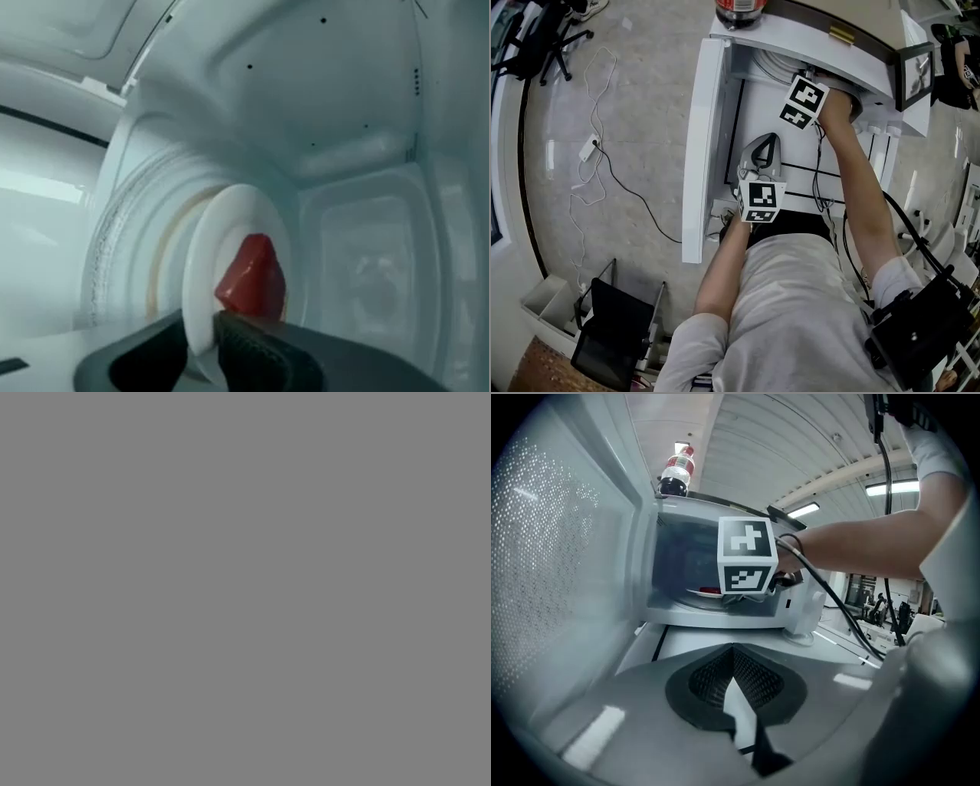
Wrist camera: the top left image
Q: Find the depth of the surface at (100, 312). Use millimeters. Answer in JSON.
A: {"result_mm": 62}
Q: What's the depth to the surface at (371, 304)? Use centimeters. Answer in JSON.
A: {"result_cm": 19.3}
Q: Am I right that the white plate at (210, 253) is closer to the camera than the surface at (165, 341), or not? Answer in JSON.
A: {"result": false}
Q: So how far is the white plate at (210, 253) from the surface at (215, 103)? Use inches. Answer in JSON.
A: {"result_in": 4.7}
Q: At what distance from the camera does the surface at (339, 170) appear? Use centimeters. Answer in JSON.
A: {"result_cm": 25.1}
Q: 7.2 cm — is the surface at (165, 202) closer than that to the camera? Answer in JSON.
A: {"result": false}
